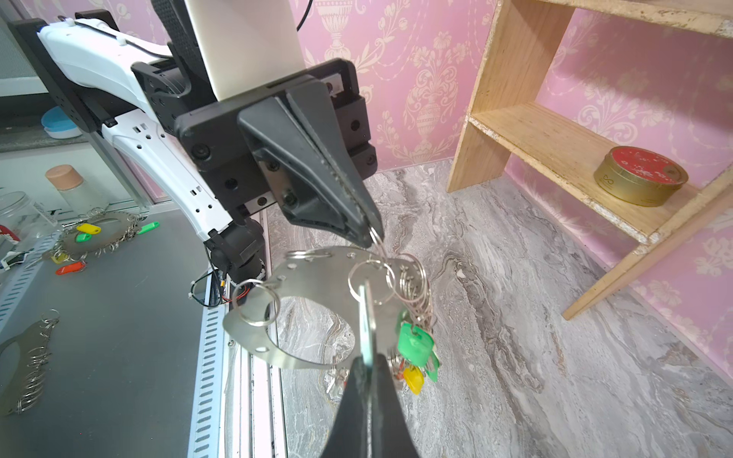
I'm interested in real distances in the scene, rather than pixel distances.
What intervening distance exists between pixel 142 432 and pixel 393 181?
0.69 metres

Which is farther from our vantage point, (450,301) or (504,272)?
(504,272)

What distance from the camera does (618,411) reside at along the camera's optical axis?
39.9 centimetres

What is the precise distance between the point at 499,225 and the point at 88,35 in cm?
76.1

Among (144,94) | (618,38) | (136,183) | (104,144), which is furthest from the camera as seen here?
(136,183)

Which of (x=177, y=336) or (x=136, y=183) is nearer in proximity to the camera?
(x=177, y=336)

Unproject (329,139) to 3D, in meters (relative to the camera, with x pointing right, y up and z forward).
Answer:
(-0.017, 0.034, 0.111)

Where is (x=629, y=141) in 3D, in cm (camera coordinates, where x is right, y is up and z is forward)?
(52.6, 15.4, 51.8)

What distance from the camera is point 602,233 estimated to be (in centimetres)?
59.7

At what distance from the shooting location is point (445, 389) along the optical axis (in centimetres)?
41.5

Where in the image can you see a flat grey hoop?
[317,273]

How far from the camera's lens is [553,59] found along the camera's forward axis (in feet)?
1.90

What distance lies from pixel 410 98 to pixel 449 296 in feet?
1.74

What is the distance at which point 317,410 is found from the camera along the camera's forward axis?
393 millimetres

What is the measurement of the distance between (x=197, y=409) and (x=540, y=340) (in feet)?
1.91

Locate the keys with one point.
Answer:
[416, 345]

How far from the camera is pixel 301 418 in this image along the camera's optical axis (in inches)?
15.24

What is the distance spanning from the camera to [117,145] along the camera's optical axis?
353mm

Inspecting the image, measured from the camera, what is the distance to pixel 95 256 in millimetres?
568
